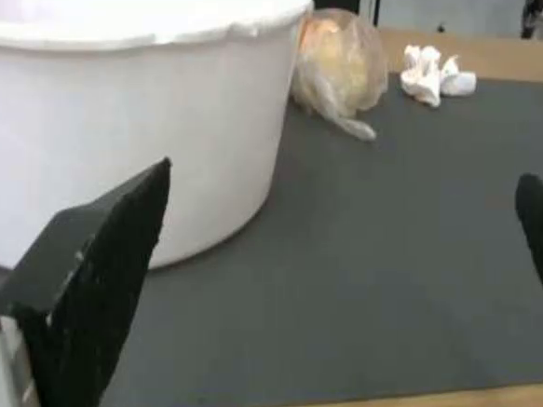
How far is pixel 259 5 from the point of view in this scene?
0.308 metres

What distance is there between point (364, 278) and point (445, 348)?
1.90 inches

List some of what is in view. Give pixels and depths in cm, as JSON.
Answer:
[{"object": "tissue", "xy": [434, 74], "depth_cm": 46.5}]

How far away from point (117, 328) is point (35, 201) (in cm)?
10.8

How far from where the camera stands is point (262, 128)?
22.9 centimetres

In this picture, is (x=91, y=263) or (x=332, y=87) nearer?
(x=91, y=263)

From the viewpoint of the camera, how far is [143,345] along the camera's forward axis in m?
0.189

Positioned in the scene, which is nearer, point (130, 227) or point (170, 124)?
point (130, 227)

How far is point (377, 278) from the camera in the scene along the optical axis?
0.758 ft

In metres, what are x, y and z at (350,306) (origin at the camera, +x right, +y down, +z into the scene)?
(0.038, 0.037, 0.213)

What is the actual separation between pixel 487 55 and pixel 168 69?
611mm

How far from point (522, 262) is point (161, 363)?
19.7cm

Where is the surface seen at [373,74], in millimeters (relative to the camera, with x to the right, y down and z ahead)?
(89, -84, 389)

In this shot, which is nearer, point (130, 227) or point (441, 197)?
point (130, 227)

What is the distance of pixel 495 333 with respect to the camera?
0.204 meters

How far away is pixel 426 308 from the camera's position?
0.214 metres

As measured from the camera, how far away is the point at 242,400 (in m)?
0.173

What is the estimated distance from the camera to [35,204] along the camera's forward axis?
0.189 metres
